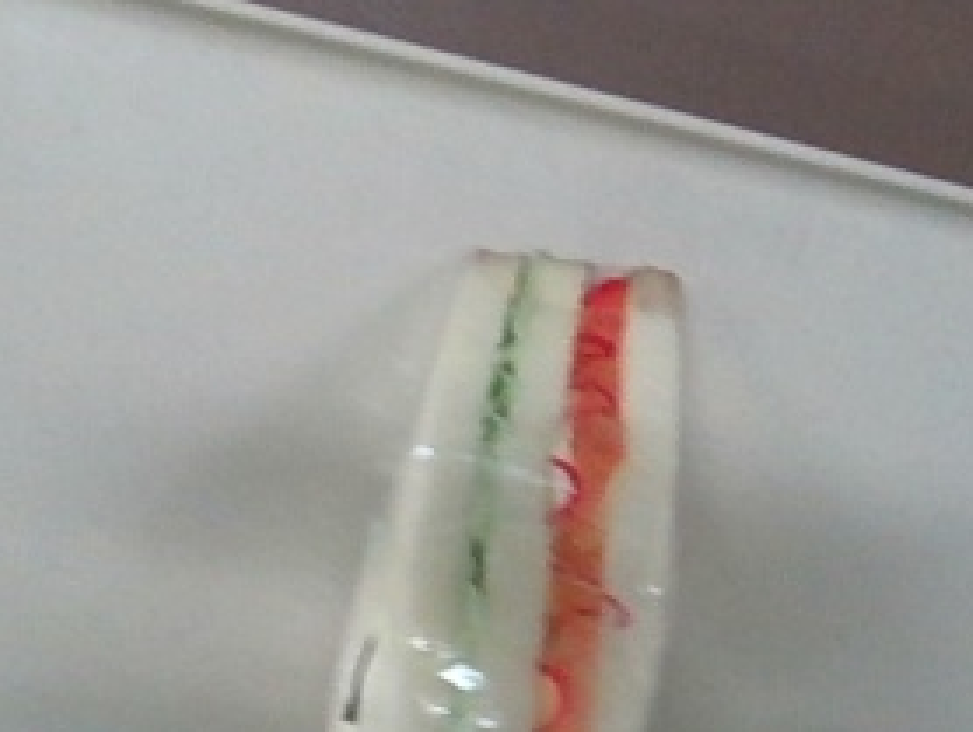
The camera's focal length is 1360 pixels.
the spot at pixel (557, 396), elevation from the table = 4cm
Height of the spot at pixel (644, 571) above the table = 5cm
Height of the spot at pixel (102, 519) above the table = 0cm
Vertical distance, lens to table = 31cm
